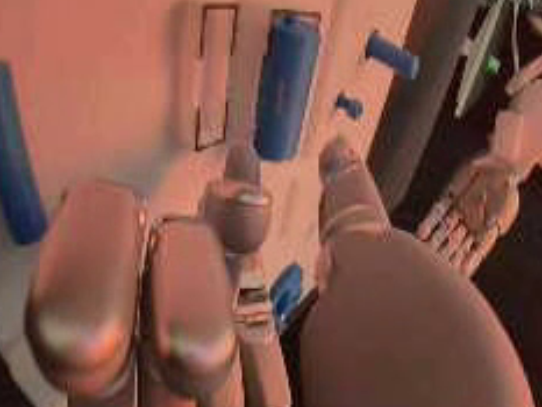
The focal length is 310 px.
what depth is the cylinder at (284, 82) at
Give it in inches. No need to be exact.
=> 6 in.
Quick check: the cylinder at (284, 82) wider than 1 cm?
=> Yes.
